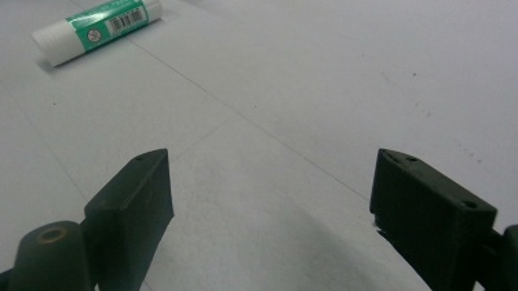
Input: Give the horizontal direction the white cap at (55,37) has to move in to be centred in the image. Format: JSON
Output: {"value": "right"}
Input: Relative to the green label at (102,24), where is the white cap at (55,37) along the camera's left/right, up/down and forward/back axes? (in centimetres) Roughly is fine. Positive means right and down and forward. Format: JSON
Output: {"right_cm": -3, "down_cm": 1, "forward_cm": -1}
